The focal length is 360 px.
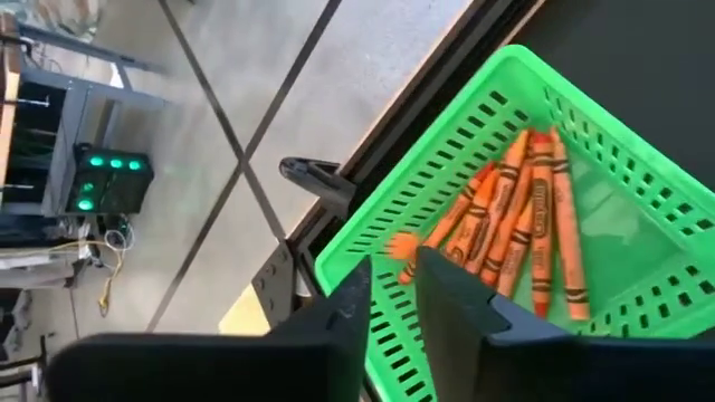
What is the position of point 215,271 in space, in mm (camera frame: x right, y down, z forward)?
(-816, 377, 2019)

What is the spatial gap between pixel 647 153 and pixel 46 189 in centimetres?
352.6

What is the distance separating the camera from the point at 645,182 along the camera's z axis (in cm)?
12.7

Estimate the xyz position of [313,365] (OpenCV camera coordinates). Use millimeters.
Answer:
(-5, 15, 34)

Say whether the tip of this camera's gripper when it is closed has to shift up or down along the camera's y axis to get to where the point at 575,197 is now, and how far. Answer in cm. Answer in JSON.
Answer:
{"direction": "up", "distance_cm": 2.3}

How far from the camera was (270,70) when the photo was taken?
1737mm

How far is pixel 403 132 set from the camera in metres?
0.222

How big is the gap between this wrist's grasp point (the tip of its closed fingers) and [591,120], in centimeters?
8.5

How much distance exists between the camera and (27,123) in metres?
2.348

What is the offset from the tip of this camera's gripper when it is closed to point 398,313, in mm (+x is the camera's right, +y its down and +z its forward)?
(11, 43, 97)

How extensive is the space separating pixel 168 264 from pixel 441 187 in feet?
8.752

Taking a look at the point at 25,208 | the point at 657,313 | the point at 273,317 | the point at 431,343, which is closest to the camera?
the point at 431,343

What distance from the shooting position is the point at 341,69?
142.7 centimetres

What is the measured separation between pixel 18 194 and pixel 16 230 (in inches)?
15.41

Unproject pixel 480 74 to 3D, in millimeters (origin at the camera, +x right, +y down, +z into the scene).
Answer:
(49, -54, 148)

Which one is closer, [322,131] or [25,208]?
[322,131]

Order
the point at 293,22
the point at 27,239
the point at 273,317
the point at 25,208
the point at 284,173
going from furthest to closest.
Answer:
1. the point at 27,239
2. the point at 25,208
3. the point at 293,22
4. the point at 273,317
5. the point at 284,173

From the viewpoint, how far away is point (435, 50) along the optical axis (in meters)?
0.209

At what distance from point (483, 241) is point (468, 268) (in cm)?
1.6

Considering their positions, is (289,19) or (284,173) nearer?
(284,173)

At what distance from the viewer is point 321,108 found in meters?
1.489

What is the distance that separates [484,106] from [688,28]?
0.085m

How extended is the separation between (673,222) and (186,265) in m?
2.489

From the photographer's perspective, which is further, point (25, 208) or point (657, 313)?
point (25, 208)

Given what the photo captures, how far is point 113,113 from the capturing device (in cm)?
283.9

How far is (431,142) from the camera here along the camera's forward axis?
0.544 feet

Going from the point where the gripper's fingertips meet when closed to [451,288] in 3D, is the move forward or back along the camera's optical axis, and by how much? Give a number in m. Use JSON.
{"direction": "back", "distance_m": 0.032}
